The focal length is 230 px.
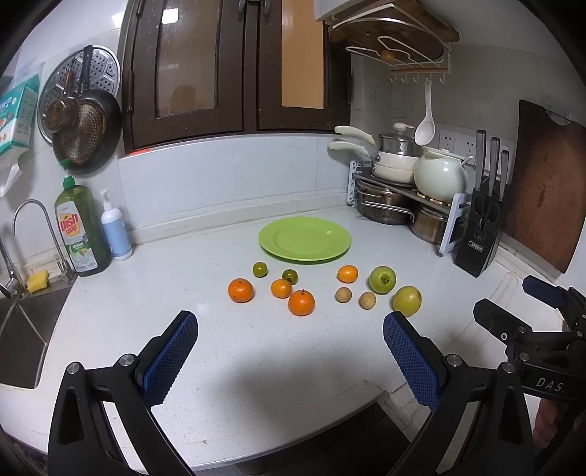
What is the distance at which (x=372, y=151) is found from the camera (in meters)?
0.646

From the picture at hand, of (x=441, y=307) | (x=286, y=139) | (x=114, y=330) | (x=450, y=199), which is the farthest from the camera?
(x=286, y=139)

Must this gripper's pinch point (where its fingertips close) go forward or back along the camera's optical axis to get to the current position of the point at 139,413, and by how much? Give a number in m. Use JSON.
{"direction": "back", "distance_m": 0.091}

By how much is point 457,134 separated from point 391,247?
17.60 inches

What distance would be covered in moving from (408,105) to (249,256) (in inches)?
27.26

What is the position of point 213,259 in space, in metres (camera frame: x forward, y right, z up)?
(0.479, -0.171, -0.026)

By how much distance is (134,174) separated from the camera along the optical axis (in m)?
0.465

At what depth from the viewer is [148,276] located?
16.34 inches

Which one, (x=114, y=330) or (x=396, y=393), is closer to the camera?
(x=396, y=393)

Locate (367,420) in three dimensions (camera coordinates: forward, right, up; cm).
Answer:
(20.6, 9.6, -21.4)

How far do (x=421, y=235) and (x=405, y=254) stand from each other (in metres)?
0.124

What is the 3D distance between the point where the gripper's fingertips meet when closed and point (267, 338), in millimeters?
198

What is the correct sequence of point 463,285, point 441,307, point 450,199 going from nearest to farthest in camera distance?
point 441,307
point 463,285
point 450,199

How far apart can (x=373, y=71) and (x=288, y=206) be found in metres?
0.585

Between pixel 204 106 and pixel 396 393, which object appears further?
pixel 204 106

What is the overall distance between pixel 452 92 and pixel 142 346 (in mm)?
1004

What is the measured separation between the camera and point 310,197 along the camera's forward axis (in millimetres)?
723

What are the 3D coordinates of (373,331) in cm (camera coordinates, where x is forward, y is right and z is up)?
(30.8, 12.7, -12.7)

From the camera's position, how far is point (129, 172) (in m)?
0.455

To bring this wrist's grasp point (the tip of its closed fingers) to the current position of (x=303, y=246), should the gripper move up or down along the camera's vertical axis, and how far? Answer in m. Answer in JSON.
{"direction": "up", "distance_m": 0.039}

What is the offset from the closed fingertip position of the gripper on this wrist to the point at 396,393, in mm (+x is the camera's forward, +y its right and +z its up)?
(82, 132, -146)

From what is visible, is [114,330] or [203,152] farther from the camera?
[203,152]

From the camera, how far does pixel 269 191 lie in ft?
2.185

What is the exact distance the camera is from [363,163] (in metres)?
0.714

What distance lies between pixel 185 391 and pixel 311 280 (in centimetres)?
29.0

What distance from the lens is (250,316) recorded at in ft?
1.111

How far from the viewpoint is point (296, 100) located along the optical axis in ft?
2.067
